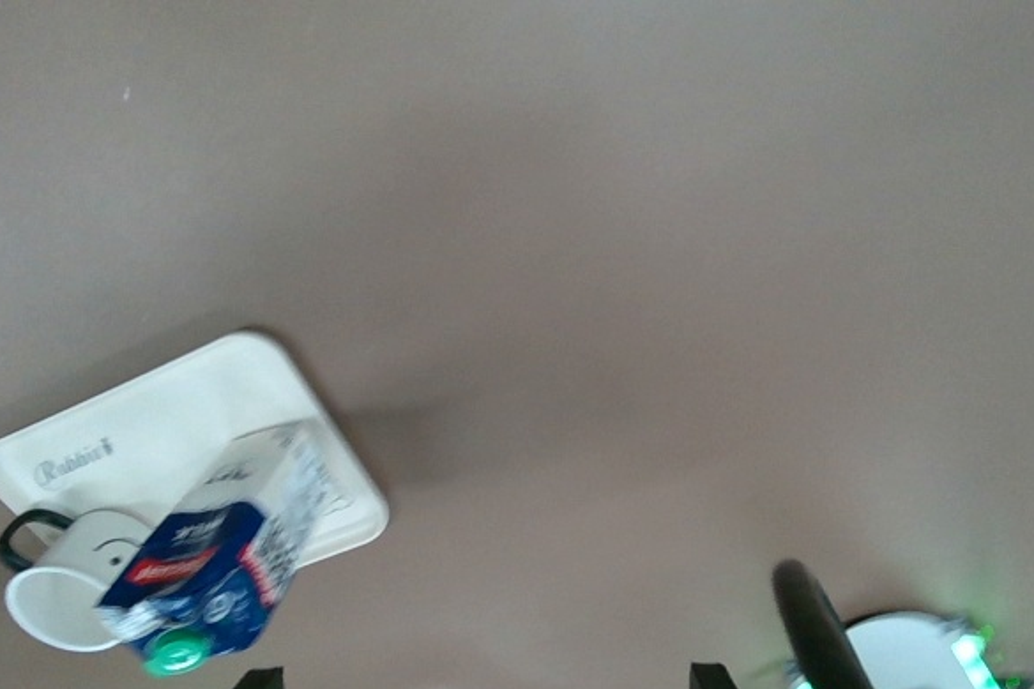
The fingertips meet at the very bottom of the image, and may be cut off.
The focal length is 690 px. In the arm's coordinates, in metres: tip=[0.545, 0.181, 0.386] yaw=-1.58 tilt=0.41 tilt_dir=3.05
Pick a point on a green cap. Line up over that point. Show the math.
Green cap: pixel (177, 652)
Spot straight below the gripper: (529, 244)
Error right in the image ≈ -0.208 m
Error up in the image ≈ -0.188 m
Image right, in the arm's axes = (cos(yaw), sin(yaw)) = (cos(-1.58), sin(-1.58)) = (-0.009, -1.000)
Image up, in the arm's axes = (-sin(yaw), cos(yaw)) = (1.000, -0.009)
Move = error right × image right + error up × image up = -0.208 × (-0.009, -1.000) + (-0.188) × (1.000, -0.009) = (-0.186, 0.210) m
Goal = tip + move = (0.545, 0.181) + (-0.186, 0.210) = (0.359, 0.391) m
Length of the move = √((-0.186)² + 0.210²) = 0.281 m
Lined up before moving (within 0.02 m)? 0.281 ≥ 0.02, so no
